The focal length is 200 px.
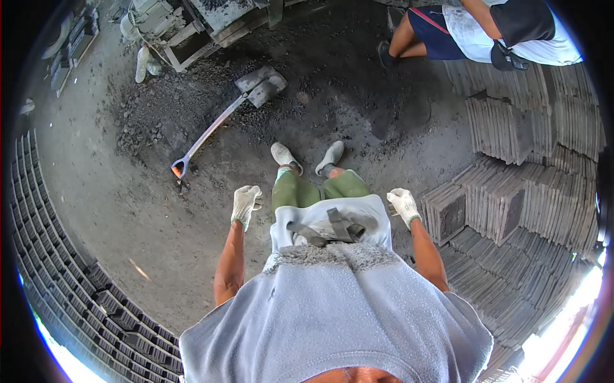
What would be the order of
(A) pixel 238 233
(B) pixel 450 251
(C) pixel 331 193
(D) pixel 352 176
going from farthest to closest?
(B) pixel 450 251 → (D) pixel 352 176 → (C) pixel 331 193 → (A) pixel 238 233

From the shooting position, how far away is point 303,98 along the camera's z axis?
1095mm

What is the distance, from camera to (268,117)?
111.1 centimetres

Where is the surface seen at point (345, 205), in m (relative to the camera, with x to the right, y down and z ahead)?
(0.080, 0.026, 0.450)

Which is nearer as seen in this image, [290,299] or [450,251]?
[290,299]

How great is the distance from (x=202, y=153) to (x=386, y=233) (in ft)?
3.779

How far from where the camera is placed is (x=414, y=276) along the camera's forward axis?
0.238m

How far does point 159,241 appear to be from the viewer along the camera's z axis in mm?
1209

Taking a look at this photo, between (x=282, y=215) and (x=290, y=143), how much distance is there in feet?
2.525

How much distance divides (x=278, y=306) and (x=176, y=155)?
128.2 cm

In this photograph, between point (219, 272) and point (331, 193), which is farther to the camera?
point (331, 193)

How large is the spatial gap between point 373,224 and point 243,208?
346 millimetres

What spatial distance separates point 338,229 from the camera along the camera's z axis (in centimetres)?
36.7

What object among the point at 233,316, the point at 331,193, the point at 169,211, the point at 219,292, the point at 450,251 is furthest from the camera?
the point at 450,251

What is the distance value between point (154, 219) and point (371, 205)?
1.515 m

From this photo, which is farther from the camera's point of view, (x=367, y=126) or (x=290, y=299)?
(x=367, y=126)

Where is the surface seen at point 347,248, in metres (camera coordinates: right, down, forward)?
(0.063, 0.093, 0.326)

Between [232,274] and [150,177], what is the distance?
1221 mm

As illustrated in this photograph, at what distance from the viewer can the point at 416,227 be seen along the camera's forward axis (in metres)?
0.491

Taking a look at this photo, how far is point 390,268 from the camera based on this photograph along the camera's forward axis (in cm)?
25.2

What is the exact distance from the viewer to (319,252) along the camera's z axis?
0.965ft

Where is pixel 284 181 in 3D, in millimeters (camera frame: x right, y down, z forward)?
(-90, -44, 661)

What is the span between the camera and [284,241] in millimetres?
436
